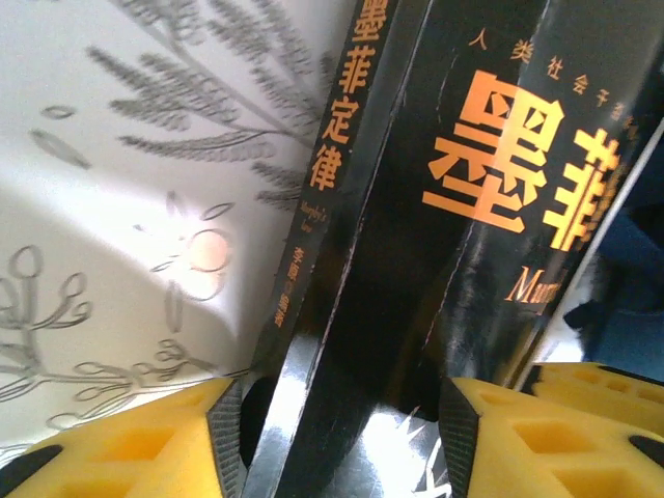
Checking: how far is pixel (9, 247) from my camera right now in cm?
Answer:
6.8 centimetres, roughly.
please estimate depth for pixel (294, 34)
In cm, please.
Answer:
Close to 8.1 centimetres.
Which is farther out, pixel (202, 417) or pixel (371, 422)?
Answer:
Farther: pixel (371, 422)
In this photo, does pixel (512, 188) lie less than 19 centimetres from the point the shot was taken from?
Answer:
yes
